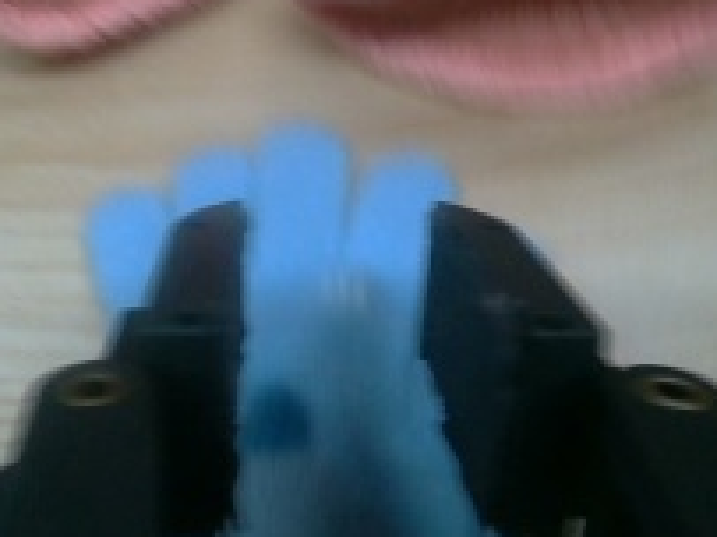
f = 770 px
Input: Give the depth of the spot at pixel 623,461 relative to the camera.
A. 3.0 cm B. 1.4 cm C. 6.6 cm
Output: C.
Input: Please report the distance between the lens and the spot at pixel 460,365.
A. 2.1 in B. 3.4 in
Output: B.
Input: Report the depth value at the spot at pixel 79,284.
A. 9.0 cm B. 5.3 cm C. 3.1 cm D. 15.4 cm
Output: D.
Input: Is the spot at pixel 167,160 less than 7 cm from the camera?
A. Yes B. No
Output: B.
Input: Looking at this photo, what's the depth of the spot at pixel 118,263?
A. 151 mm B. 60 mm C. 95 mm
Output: A.
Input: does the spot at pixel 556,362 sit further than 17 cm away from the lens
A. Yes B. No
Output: B.
